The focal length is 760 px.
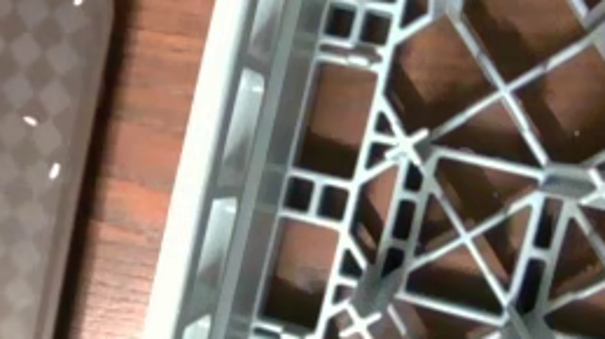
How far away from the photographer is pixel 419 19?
11.11 inches

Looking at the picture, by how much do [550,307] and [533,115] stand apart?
0.070m

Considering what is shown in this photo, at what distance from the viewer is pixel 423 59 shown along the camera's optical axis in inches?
11.52

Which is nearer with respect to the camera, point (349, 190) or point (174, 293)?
point (174, 293)

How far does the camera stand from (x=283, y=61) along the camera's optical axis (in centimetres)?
25.4

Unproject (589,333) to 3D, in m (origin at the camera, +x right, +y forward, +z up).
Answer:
(0.104, 0.279, -0.060)

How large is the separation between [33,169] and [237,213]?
12.6 centimetres

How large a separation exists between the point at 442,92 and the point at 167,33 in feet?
0.379

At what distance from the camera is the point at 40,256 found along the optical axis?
0.325 meters

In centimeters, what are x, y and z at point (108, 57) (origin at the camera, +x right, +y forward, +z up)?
(-8.3, 32.2, 4.8)

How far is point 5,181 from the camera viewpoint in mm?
328

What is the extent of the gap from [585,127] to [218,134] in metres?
0.145

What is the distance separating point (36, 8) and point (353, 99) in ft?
0.470

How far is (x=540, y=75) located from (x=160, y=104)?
15.0 centimetres

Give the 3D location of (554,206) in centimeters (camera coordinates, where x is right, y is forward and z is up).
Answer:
(9.0, 27.8, -1.4)

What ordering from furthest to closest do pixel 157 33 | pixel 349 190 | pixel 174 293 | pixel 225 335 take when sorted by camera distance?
pixel 157 33, pixel 349 190, pixel 225 335, pixel 174 293

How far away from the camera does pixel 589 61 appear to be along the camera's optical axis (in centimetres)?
28.2

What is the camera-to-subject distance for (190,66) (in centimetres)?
31.7

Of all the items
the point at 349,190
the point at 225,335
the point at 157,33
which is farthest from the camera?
the point at 157,33

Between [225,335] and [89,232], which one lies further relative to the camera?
[89,232]

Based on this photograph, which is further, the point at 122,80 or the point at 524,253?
the point at 122,80

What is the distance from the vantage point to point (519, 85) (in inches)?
10.83

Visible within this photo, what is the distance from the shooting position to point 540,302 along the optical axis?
276 millimetres
